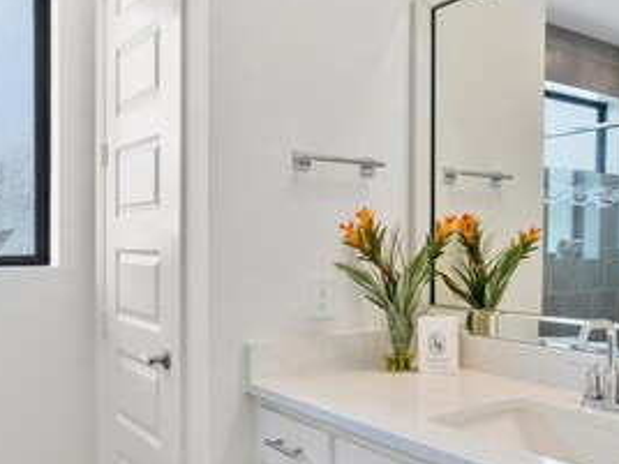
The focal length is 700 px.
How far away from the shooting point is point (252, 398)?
6.12 feet

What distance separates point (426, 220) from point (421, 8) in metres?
0.65

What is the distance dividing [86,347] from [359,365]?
1218mm

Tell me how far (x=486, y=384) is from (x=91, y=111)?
1.79m

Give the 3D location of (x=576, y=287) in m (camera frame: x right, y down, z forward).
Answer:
(0.68, 0.14, 1.71)

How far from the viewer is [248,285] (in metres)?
1.87

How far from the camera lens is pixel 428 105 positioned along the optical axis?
212cm

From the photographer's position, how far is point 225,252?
184 centimetres

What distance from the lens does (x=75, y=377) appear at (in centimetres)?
275

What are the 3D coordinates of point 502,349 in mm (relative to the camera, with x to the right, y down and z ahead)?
(534, 326, 1871)

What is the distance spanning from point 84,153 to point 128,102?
46cm

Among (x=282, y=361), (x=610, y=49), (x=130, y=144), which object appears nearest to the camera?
(x=610, y=49)

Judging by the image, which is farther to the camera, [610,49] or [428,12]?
[428,12]

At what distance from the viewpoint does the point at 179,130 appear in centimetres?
195

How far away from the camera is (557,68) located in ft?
5.72

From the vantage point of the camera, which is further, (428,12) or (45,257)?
(45,257)

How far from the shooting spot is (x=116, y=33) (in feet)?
8.21

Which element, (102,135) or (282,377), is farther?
(102,135)

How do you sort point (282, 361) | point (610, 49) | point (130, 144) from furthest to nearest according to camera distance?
point (130, 144) > point (282, 361) > point (610, 49)

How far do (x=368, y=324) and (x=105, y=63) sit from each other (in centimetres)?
134

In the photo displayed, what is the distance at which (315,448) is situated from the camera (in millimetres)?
1601

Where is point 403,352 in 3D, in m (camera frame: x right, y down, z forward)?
(0.27, 0.34, 1.97)

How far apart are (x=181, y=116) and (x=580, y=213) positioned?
3.53 feet
